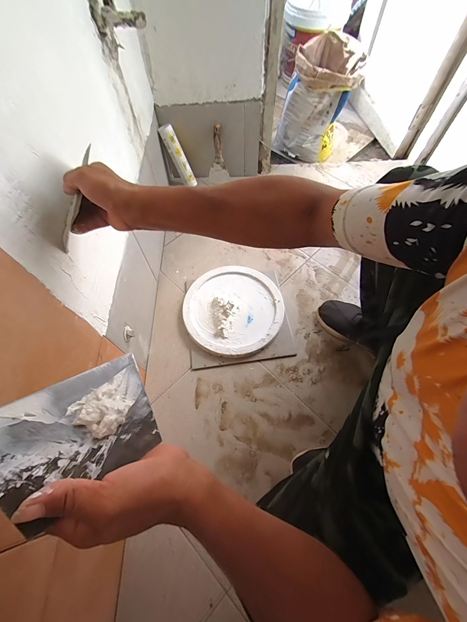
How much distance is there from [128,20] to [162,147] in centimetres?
49.2

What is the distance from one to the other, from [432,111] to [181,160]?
3.548ft

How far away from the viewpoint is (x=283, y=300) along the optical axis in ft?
2.892

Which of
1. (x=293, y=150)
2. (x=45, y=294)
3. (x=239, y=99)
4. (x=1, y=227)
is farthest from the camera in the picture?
(x=293, y=150)

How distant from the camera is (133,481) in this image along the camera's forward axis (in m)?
0.202

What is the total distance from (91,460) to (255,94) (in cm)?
112.2

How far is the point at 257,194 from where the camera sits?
13.22 inches

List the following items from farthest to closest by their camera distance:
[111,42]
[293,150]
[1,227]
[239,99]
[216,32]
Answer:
[293,150]
[239,99]
[216,32]
[111,42]
[1,227]

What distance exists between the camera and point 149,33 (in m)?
0.787

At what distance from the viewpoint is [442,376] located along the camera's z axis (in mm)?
224

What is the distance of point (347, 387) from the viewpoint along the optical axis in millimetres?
744

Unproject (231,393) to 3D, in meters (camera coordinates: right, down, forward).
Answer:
(-0.006, 0.222, 0.737)

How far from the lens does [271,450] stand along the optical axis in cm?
67.3

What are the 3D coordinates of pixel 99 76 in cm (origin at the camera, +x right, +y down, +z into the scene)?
(-28.6, -50.1, 58.2)

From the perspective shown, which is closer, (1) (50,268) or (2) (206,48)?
(1) (50,268)

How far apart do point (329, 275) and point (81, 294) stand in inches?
29.40

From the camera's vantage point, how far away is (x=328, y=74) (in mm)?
958

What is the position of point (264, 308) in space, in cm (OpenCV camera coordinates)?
(9.4, -0.9, 83.4)

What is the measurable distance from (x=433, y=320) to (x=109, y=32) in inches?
31.28

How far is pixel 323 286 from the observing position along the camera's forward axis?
906 millimetres

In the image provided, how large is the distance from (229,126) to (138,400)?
105.7 cm

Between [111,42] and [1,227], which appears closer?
[1,227]
